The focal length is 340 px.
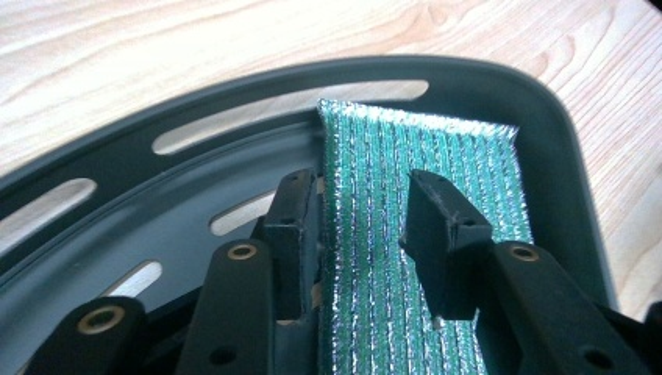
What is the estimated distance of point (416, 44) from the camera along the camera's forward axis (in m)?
0.191

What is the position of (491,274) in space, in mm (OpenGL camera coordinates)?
(33, -18, -69)

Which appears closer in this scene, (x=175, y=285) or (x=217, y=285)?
(x=217, y=285)

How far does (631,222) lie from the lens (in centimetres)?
17.4

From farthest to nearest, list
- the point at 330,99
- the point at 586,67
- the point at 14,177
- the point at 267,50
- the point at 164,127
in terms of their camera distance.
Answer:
the point at 586,67, the point at 267,50, the point at 330,99, the point at 164,127, the point at 14,177

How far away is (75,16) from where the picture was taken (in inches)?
6.01

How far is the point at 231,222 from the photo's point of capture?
13.1cm

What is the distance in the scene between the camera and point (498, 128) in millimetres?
159

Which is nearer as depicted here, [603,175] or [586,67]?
[603,175]

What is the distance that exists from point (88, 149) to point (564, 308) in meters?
0.117

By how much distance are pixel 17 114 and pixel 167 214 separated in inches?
2.83

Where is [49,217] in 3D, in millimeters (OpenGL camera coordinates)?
(-91, -10, -109)

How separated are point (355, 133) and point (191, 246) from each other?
77 millimetres

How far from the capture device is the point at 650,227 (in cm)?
17.6

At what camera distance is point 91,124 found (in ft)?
0.444

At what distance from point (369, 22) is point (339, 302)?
15.5cm

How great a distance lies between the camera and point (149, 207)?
125 mm

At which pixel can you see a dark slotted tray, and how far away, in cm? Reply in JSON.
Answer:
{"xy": [236, 102], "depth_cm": 11.6}
